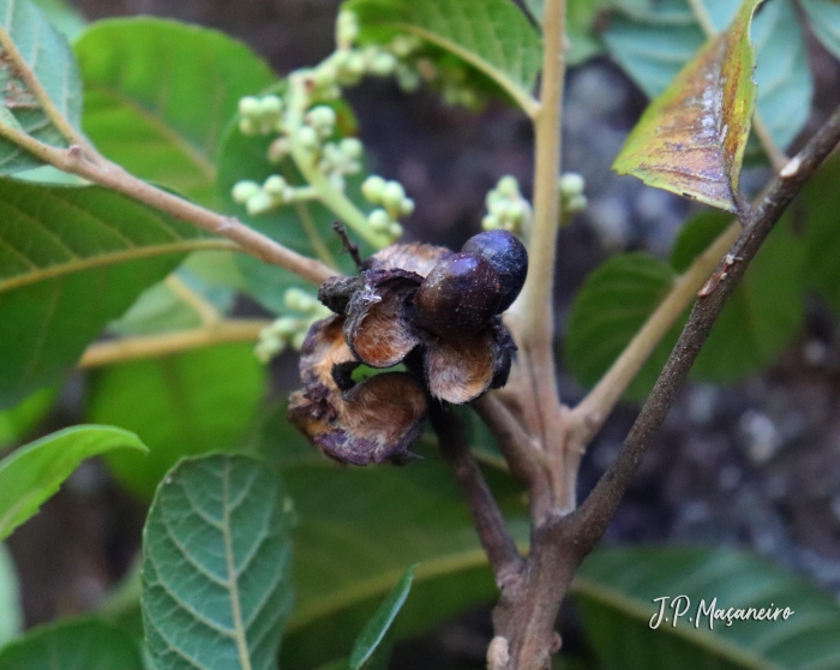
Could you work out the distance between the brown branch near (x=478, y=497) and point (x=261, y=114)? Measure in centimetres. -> 6.0 centimetres
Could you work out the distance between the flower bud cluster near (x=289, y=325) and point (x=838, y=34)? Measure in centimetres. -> 8.7 centimetres
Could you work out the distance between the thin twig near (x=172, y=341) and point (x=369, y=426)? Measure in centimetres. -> 9.0 centimetres
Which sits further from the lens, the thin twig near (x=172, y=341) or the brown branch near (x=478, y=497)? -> the thin twig
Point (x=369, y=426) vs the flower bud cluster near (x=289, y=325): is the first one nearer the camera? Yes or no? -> yes
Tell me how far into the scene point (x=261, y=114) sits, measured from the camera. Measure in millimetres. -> 162 millimetres
